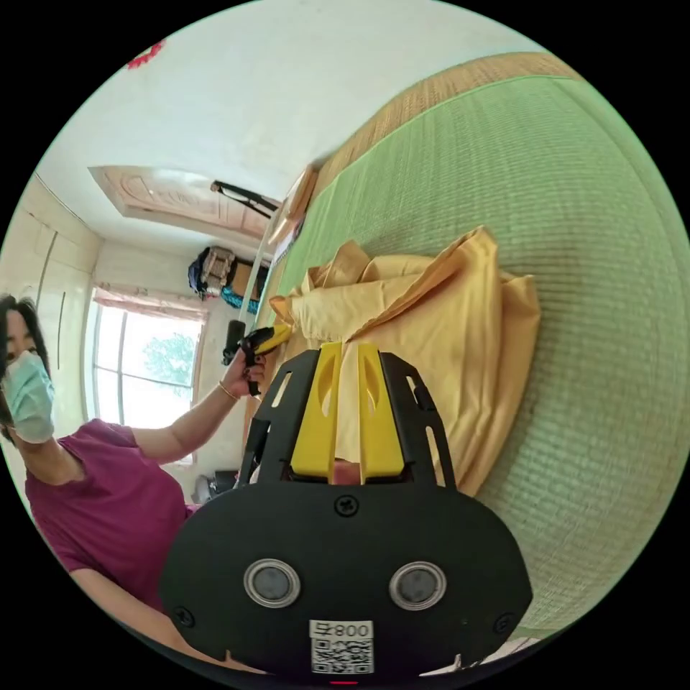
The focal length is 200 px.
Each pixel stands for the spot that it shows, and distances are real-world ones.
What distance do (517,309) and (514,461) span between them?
10.5cm

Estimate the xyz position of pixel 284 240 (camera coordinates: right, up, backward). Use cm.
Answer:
(-29.2, 50.5, -80.5)

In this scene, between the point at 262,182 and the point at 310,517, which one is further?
the point at 262,182

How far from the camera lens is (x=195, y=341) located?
252.1 cm

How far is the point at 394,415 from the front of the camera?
0.077 metres

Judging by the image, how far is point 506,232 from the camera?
0.410ft

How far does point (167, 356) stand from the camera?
233.7 centimetres

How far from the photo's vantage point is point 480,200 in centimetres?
14.4

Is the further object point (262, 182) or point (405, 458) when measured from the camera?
point (262, 182)

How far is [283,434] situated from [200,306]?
3130 millimetres

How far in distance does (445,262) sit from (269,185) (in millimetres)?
1237

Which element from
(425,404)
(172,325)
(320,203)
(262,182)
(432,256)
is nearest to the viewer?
(425,404)

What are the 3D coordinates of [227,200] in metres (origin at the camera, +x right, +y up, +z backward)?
(-0.915, 1.138, -1.097)

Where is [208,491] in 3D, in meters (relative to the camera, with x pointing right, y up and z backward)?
(-2.189, -2.186, -2.231)

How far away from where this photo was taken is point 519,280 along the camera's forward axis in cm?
9.9

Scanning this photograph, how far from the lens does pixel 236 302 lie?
2261 millimetres

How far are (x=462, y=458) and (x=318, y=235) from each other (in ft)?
1.913

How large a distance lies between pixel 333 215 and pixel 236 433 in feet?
11.700

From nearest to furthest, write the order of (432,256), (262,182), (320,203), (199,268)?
(432,256) < (320,203) < (262,182) < (199,268)

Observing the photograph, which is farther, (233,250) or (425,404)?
(233,250)

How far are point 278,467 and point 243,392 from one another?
0.432 metres

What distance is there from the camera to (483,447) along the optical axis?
11.3 centimetres

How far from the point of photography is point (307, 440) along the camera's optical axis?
0.221 feet
